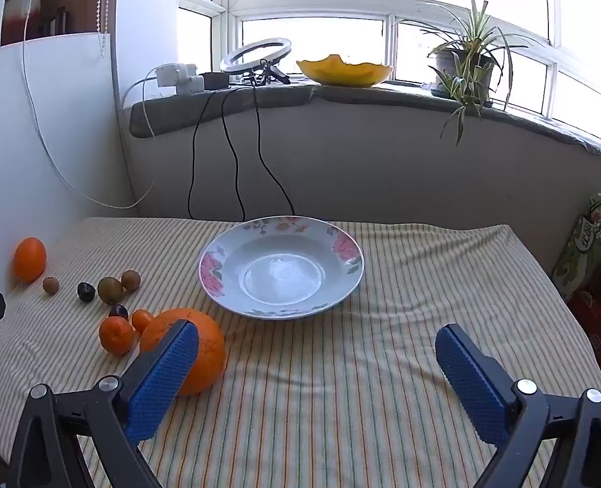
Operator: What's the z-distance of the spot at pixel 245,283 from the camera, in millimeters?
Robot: Approx. 311mm
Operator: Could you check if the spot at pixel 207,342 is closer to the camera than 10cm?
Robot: No
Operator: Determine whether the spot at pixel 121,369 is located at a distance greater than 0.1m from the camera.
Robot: Yes
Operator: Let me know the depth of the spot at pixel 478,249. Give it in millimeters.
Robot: Approx. 351mm
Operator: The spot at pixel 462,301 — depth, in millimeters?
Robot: Approx. 278mm
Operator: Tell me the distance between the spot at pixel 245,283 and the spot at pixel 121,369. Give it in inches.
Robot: Approx. 6.5in
